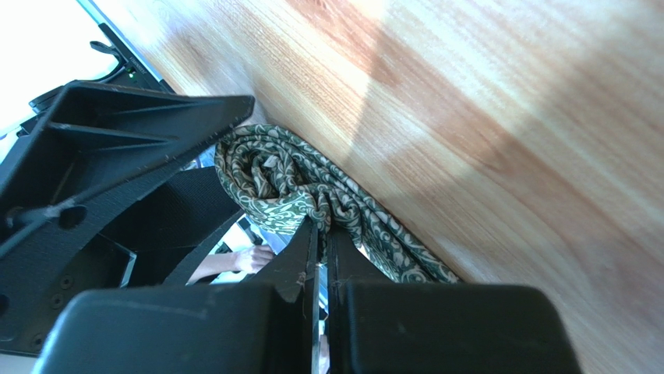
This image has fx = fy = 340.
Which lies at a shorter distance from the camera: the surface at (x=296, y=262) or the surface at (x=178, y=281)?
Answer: the surface at (x=296, y=262)
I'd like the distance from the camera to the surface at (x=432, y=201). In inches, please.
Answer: ~3.6 inches
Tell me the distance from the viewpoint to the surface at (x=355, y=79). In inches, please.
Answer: ~3.2 inches
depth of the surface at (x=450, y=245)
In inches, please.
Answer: ~3.9 inches
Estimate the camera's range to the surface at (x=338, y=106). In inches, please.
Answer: ~3.8 inches
